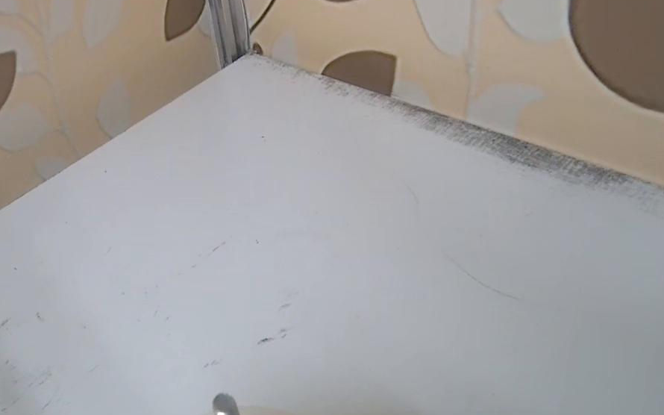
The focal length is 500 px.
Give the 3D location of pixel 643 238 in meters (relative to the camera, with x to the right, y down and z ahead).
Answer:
(0.190, 0.022, 0.393)

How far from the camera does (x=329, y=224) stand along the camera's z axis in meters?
0.41

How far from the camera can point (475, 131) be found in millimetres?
486

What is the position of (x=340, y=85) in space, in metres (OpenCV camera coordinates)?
(0.001, -0.116, 0.559)

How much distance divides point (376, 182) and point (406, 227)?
5.4 centimetres

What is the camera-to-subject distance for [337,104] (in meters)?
0.54

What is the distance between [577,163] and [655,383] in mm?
181

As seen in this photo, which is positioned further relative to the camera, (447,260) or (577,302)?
(447,260)

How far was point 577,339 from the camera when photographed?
0.33 meters

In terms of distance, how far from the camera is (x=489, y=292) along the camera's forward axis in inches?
14.16

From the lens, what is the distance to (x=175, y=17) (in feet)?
2.01

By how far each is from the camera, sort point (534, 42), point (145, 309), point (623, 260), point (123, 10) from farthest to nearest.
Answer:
point (123, 10)
point (534, 42)
point (623, 260)
point (145, 309)

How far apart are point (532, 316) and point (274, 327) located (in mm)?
154

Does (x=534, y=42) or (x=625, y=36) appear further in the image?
(x=534, y=42)

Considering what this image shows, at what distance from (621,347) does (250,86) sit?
40.7cm

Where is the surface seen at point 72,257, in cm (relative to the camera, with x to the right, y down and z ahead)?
(-22.2, 3.8, 39.2)

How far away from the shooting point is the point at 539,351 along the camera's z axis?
32.7cm

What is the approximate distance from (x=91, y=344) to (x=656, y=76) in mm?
414

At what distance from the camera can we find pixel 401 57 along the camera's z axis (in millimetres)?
523

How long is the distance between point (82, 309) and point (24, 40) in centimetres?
30.1

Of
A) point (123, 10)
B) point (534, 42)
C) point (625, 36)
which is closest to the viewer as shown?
point (625, 36)

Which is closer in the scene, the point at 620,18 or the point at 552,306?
the point at 552,306

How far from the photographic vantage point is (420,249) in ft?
1.28
